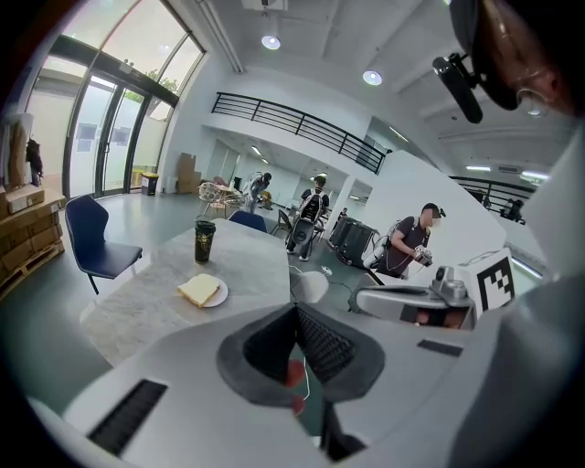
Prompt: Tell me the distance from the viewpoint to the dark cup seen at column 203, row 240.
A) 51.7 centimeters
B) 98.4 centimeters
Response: A

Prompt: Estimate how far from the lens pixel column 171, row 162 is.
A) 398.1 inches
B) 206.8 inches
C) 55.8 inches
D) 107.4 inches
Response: D

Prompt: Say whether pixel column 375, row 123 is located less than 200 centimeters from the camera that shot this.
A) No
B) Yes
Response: A

